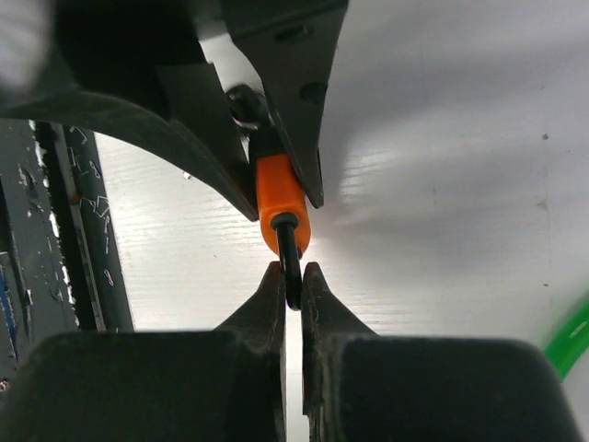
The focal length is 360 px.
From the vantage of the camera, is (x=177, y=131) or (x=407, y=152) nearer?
(x=177, y=131)

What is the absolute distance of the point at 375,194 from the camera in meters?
0.179

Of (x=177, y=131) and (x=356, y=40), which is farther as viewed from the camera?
(x=356, y=40)

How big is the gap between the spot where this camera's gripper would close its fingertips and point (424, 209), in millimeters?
71

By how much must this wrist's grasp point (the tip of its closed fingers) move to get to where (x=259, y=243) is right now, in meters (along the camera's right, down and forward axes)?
(-0.020, -0.008, 0.050)

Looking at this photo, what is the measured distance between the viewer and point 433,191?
6.74 inches

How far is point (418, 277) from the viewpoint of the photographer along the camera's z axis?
17.9cm

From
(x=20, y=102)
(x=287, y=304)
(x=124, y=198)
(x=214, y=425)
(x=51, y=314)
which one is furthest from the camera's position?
(x=51, y=314)

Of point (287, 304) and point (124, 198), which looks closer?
point (287, 304)

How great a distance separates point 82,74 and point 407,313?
167 millimetres

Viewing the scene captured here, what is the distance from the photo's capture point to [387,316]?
0.611ft

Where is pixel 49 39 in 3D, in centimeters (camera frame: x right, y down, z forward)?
(-4.5, -3.4, 6.5)

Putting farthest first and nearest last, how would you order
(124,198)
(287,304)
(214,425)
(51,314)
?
(51,314)
(124,198)
(287,304)
(214,425)

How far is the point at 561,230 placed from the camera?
0.159 meters

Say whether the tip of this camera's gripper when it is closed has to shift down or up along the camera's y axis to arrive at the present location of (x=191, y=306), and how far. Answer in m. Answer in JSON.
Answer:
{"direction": "down", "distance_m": 0.031}

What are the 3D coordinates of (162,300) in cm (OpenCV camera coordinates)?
(-8.4, 4.7, 22.4)

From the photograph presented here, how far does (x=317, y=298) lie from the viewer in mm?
100

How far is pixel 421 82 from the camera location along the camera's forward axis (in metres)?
0.165

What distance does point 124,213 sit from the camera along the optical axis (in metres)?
0.222

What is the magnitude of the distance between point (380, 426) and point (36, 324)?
304 millimetres

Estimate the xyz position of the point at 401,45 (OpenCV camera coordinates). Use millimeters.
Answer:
(48, -83, 165)

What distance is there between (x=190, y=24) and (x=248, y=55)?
0.142 feet

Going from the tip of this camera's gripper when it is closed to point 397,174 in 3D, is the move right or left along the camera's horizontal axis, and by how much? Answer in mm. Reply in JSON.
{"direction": "right", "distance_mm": 49}

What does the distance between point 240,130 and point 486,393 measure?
0.174 m

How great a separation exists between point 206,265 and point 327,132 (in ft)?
0.336

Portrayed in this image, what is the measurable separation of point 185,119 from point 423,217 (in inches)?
4.67

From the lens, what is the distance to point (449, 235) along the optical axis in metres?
0.172
